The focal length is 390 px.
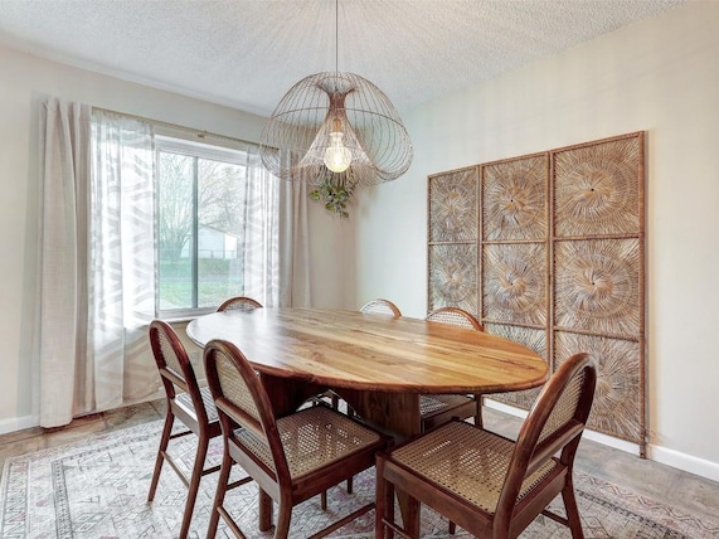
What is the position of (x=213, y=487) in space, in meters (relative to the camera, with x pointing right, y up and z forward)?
(-0.71, -1.05, 1.88)

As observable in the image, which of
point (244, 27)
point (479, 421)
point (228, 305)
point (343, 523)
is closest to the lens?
point (343, 523)

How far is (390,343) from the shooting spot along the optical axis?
1.57 metres

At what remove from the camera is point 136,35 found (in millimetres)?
2321

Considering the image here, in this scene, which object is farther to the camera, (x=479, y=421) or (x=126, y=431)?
(x=126, y=431)

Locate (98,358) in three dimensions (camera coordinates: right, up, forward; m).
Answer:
(-1.82, -0.62, 2.71)

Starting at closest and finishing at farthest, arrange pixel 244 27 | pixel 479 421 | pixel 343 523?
pixel 343 523 < pixel 479 421 < pixel 244 27

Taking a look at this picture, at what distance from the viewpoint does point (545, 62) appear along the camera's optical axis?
2613 mm

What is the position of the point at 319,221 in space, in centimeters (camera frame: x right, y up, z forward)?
(-41, 50, 399)

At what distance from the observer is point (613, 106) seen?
233 cm

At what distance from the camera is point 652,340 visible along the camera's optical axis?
7.24ft

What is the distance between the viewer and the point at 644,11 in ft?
7.00

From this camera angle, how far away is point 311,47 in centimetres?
245

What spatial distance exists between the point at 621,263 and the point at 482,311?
3.11ft

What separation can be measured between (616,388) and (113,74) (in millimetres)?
3916

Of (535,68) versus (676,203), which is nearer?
(676,203)

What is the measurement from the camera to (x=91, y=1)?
6.62 ft

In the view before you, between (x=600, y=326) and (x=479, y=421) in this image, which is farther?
(x=600, y=326)

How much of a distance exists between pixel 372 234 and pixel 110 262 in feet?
7.34

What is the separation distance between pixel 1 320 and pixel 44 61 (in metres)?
1.71

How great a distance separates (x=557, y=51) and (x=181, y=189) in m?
2.93

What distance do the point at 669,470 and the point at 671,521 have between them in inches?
20.9

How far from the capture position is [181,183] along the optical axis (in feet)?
10.6
